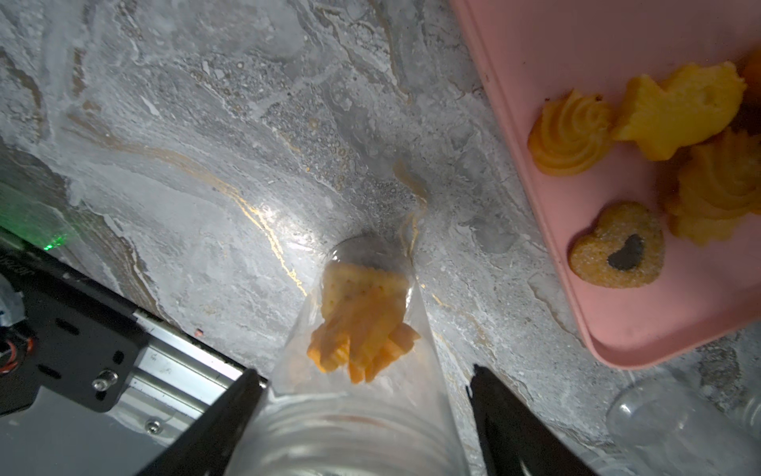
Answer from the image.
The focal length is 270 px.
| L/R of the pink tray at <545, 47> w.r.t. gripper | Right. |
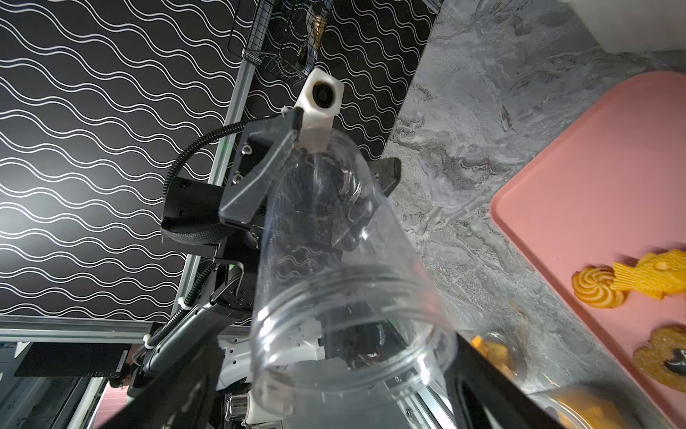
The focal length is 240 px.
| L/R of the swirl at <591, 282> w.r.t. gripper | Right. |
